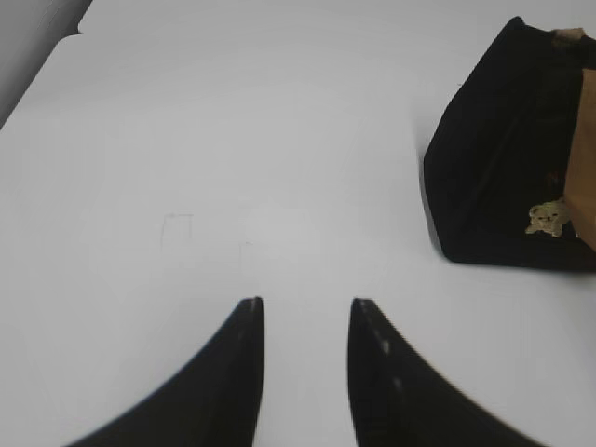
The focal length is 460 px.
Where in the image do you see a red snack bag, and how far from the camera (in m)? I can't find the red snack bag in this picture.
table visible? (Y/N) Y.
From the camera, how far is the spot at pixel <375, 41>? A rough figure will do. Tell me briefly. The camera is separated from the spot at pixel <375, 41> by 0.81 m.
